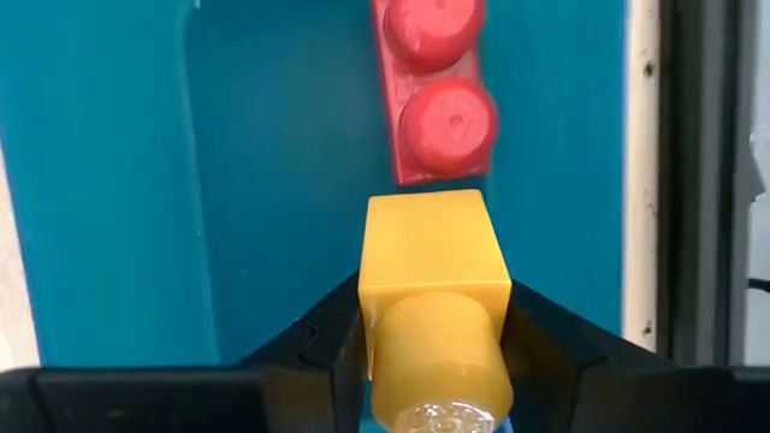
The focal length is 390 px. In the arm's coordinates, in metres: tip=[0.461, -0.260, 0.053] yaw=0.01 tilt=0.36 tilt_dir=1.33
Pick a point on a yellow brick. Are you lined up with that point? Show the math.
Yellow brick: pixel (430, 300)
Spot straight below the gripper: (425, 284)
Error right in the picture ≈ -0.005 m
Error up in the picture ≈ 0.003 m
Picture right, in the arm's axes = (cos(yaw), sin(yaw)) = (cos(0.01), sin(0.01)) = (1.000, 0.010)
Picture up, in the arm's axes = (-sin(yaw), cos(yaw)) = (-0.010, 1.000)
Move = error right × picture right + error up × picture up = -0.005 × (1.000, 0.010) + 0.003 × (-0.010, 1.000) = (-0.005, 0.003) m
Goal = tip + move = (0.461, -0.260) + (-0.005, 0.003) = (0.456, -0.257) m
Length of the move = √((-0.005)² + 0.003²) = 0.006 m
Lined up (within 0.02 m)? 0.006 < 0.02, so yes
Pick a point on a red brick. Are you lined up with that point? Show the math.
Red brick: pixel (436, 83)
Spot straight below the gripper: (425, 284)
Error right in the picture ≈ 0.003 m
Error up in the picture ≈ 0.056 m
Picture right, in the arm's axes = (cos(yaw), sin(yaw)) = (cos(0.01), sin(0.01)) = (1.000, 0.010)
Picture up, in the arm's axes = (-sin(yaw), cos(yaw)) = (-0.010, 1.000)
Move = error right × picture right + error up × picture up = 0.003 × (1.000, 0.010) + 0.056 × (-0.010, 1.000) = (0.002, 0.056) m
Goal = tip + move = (0.461, -0.260) + (0.002, 0.056) = (0.463, -0.204) m
Length of the move = √(0.002² + 0.056²) = 0.056 m
Lined up (within 0.02 m)? 0.056 ≥ 0.02, so no
